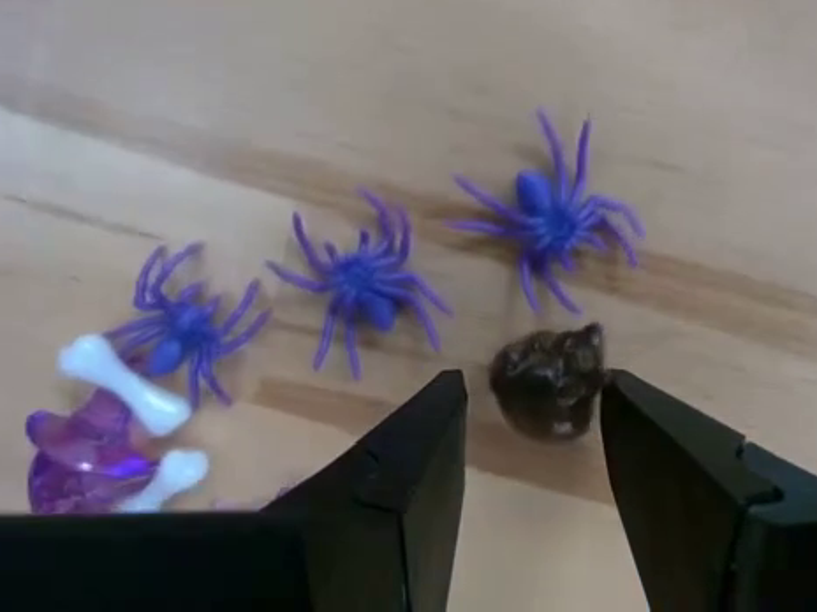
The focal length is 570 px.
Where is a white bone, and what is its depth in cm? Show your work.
Pixel: (92, 364)
Opposite edges: (69, 345), (182, 423)
Span in the image = sqrt((182 - 69)**2 + (423 - 345)**2) = 137 px
True span ~ 2.5 cm
Distance = focal length * true span / span in the image = 570 * 2.5 / 137 = 10.4 cm
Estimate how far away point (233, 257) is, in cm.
10.7
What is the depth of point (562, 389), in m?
0.109
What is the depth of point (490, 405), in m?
0.115
